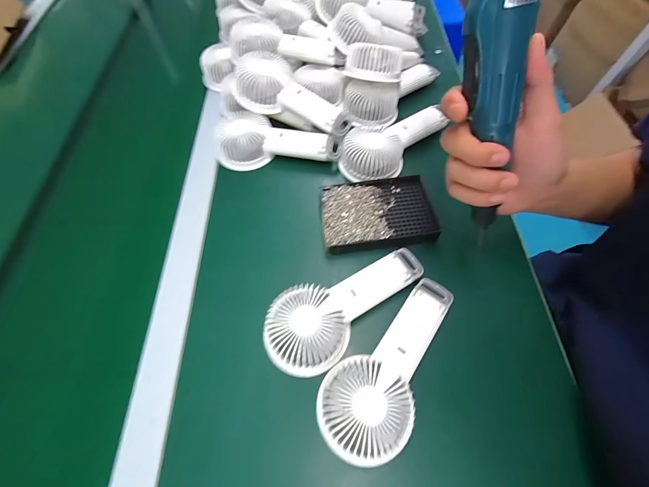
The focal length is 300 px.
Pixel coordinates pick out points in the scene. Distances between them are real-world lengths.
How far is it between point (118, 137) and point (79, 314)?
0.767 m

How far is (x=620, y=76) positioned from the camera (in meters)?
1.023

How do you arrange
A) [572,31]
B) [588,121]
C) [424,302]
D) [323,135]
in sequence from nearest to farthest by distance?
[424,302] → [323,135] → [588,121] → [572,31]

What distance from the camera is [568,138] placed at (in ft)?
3.847

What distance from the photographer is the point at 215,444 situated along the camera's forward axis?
402mm

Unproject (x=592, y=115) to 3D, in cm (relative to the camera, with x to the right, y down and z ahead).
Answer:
(99.4, -47.4, 112.0)

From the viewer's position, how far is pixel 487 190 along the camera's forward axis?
0.809 feet

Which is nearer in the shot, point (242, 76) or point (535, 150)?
point (535, 150)

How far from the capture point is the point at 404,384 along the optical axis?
0.880 feet

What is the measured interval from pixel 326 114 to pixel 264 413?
17.45 inches

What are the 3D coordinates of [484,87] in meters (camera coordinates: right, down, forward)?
(0.115, -0.111, 0.216)

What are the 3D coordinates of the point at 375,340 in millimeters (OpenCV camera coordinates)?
(54, 103, 322)

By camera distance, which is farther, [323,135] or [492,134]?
[323,135]

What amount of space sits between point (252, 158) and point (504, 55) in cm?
31.8

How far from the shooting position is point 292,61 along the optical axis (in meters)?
0.479

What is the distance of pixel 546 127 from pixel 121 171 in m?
1.571

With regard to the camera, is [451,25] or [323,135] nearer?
[323,135]

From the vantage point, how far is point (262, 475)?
395mm

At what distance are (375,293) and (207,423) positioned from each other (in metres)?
0.303

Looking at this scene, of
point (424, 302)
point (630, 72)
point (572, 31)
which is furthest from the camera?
point (572, 31)

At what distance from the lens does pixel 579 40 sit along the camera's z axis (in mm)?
1397

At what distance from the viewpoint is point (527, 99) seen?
0.223 metres

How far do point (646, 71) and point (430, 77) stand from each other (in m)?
1.069
